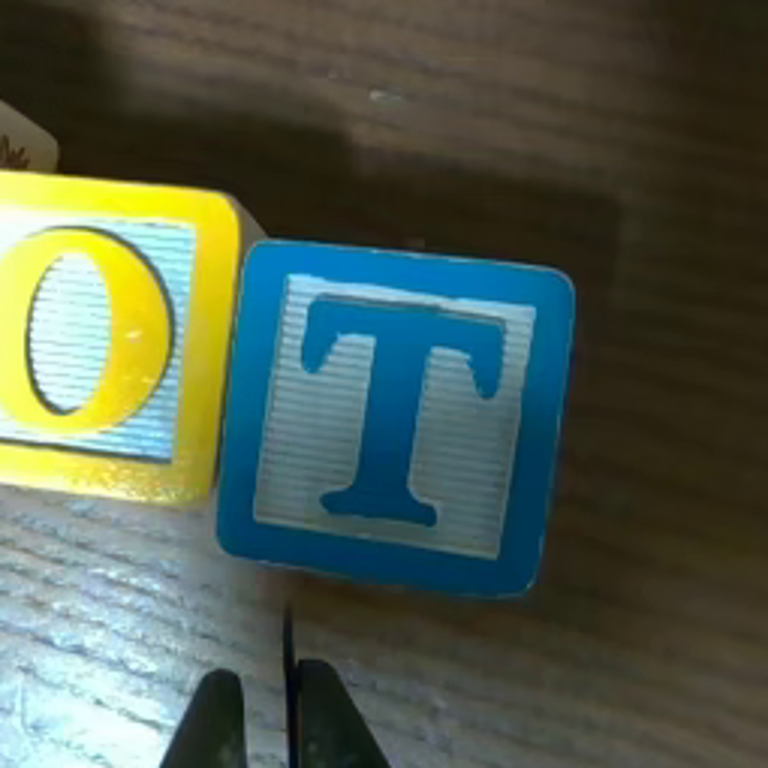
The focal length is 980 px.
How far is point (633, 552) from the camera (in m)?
0.116
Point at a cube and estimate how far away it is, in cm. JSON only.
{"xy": [79, 308], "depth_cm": 9.3}
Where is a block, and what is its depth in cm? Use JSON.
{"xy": [399, 371], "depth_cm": 8.9}
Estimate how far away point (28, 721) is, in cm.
12.7
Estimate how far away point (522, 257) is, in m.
0.116
